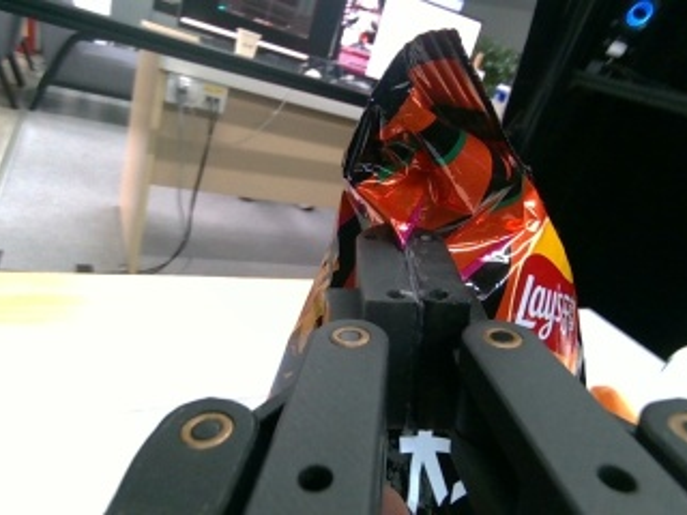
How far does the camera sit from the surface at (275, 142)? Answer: It's 1.57 metres away.
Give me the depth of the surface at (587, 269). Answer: It's roughly 1.44 metres from the lens.
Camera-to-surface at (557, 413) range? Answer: Looks like 0.06 metres.
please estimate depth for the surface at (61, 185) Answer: 2.03 metres or so.
